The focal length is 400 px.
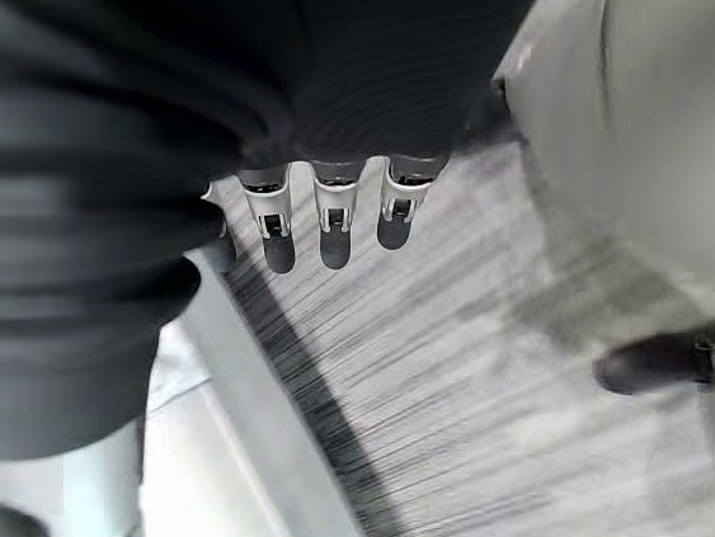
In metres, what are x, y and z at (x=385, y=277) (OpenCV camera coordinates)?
(0.047, 0.016, 0.690)

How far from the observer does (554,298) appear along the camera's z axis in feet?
1.944

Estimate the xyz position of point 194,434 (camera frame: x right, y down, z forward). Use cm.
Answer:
(-17.7, 18.1, 41.5)

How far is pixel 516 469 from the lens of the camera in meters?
0.643

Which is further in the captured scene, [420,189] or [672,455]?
[672,455]

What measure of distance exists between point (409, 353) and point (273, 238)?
526 millimetres

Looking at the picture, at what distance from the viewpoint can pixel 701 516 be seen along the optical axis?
54.5 cm

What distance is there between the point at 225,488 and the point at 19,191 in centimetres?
45.2

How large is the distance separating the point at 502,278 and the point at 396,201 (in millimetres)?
503

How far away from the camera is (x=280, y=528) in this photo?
39.6 centimetres

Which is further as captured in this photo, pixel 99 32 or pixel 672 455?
pixel 672 455

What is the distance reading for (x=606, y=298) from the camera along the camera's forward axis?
22.36 inches

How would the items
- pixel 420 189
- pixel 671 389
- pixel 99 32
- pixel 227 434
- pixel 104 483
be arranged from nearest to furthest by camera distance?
pixel 99 32, pixel 104 483, pixel 420 189, pixel 227 434, pixel 671 389

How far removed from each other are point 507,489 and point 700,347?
34.4 centimetres

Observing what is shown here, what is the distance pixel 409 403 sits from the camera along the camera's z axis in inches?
27.53

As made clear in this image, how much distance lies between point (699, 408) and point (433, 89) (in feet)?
2.197

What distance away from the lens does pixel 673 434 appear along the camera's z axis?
21.76 inches

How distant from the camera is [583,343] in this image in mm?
586

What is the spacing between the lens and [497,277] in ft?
2.026

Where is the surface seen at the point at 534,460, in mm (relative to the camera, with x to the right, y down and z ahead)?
(274, 299, 630)

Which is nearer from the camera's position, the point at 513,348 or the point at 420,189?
the point at 420,189

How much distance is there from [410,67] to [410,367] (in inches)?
26.17

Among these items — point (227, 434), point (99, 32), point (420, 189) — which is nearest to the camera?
point (99, 32)
